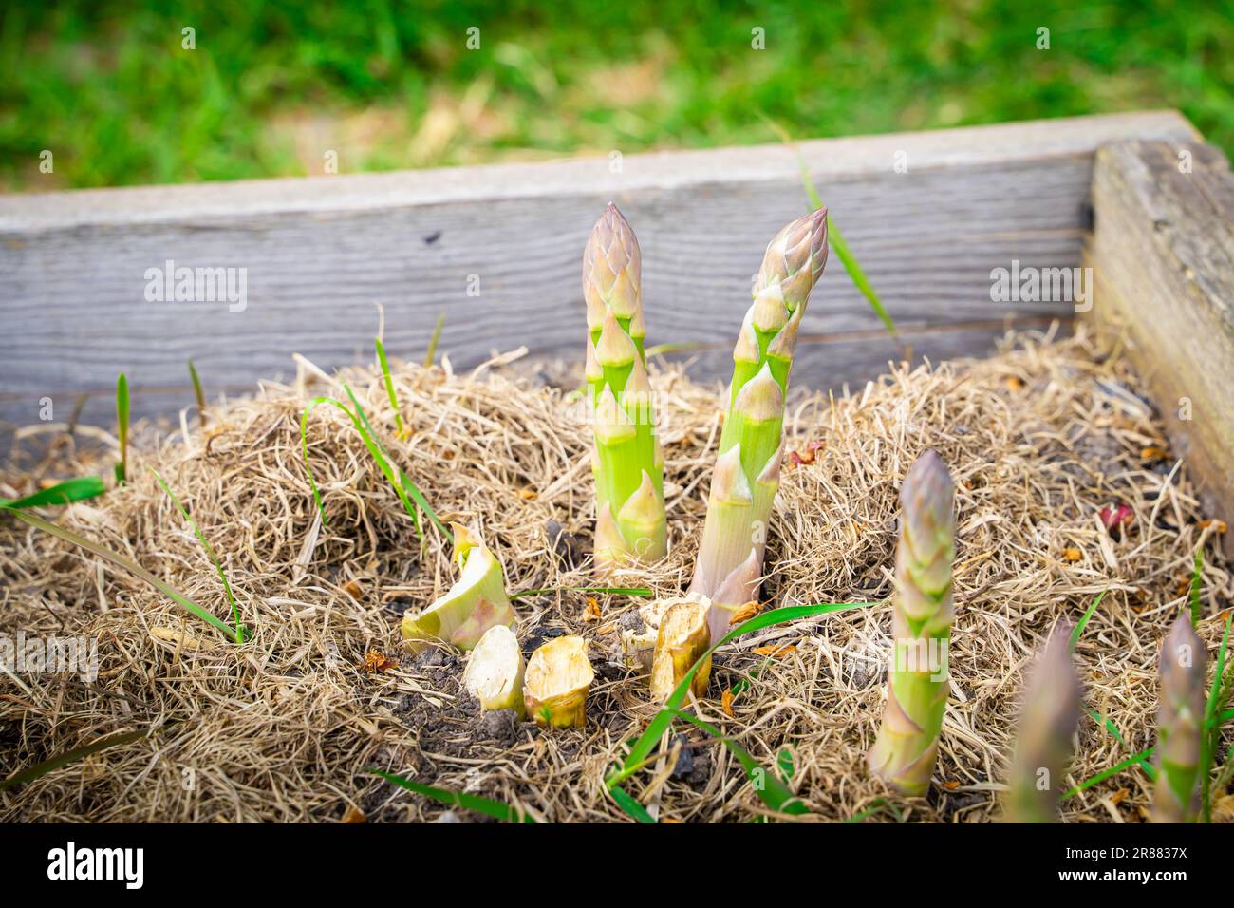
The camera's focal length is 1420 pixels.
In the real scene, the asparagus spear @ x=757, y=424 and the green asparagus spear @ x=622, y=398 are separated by 5 cm, point to point.
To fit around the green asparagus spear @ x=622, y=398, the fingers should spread 2 cm.
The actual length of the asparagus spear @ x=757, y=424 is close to 13 cm.
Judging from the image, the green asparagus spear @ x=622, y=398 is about 12 cm long.
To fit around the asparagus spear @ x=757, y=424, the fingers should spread 2 cm.
